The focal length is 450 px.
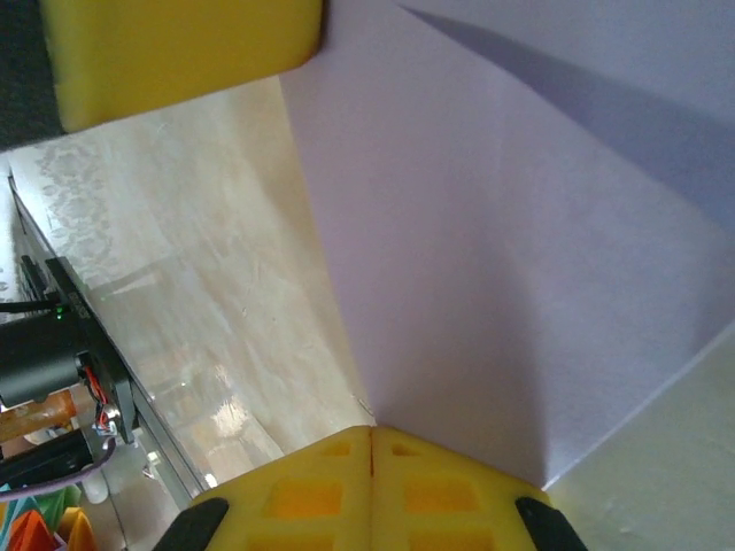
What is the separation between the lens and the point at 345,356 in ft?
0.315

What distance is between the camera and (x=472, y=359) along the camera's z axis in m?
0.069

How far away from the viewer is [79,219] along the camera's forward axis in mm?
283

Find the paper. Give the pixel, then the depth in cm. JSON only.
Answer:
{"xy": [517, 263], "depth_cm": 5.9}

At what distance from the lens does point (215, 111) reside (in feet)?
0.361

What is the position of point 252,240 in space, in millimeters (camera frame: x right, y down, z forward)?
(-29, -10, 114)

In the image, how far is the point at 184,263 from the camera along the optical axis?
15.6cm

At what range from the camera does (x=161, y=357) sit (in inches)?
8.53

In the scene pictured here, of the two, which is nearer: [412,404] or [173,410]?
[412,404]

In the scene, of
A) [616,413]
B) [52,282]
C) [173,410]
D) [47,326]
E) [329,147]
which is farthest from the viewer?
[52,282]

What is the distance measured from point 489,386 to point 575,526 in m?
0.022

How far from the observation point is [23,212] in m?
0.524

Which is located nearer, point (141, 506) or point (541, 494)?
point (541, 494)

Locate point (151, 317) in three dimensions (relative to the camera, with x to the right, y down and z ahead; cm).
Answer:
(-10.2, 1.7, 21.1)

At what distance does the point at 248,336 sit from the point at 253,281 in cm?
2.0

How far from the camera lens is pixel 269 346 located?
12.3 centimetres

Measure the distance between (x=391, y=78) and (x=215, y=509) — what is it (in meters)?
0.066

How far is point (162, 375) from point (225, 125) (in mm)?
160
